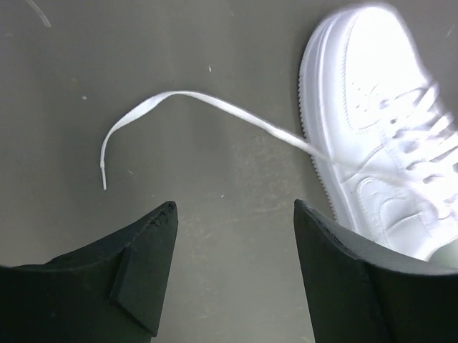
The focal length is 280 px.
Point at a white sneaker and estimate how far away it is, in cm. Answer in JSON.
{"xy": [373, 114], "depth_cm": 22.4}
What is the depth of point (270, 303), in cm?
29.2
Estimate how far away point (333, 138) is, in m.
0.248
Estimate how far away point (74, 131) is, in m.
0.222
